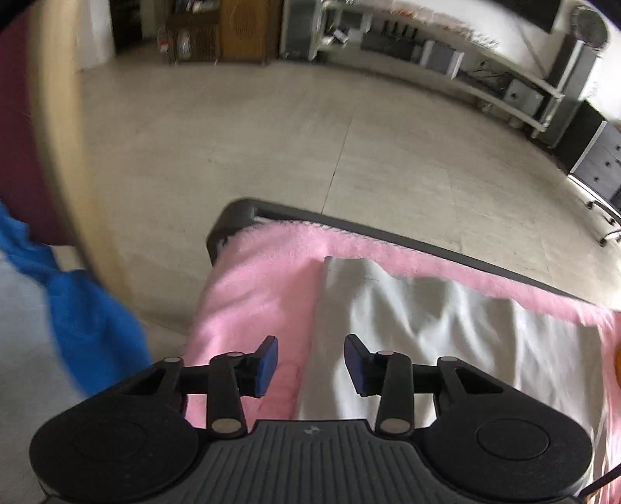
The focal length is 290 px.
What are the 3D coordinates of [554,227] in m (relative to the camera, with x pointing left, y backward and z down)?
(-1.149, -0.999, -0.208)

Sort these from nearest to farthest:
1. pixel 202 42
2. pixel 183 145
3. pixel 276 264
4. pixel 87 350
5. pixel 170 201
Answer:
pixel 87 350 → pixel 276 264 → pixel 170 201 → pixel 183 145 → pixel 202 42

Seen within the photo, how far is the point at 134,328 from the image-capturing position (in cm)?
17.6

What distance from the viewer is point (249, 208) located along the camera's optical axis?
298 mm

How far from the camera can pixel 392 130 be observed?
45.79 inches

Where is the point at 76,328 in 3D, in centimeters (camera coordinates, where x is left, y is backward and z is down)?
(16.4, -14.5, 4.0)

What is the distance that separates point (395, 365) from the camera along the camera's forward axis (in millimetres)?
89

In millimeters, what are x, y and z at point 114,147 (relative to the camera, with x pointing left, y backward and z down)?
(853, -930, -528)

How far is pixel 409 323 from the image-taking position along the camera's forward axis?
22.8 cm

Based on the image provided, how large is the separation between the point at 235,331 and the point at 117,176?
3.208 feet

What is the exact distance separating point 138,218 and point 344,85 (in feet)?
4.365

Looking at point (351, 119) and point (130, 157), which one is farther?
point (351, 119)

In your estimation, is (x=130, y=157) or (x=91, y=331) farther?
(x=130, y=157)

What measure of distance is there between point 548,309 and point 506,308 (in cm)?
9.2

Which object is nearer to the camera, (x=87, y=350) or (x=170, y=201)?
(x=87, y=350)

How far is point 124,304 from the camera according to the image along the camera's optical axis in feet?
0.592

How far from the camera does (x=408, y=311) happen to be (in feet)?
0.775

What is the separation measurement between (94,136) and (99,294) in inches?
55.34

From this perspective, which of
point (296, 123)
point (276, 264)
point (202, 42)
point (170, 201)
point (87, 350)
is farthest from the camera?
point (202, 42)

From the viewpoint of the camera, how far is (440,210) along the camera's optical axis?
89.9cm

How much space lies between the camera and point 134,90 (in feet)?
4.157

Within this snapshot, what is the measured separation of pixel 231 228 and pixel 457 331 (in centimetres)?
24.4

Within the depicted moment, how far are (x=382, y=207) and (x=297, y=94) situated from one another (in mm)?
868
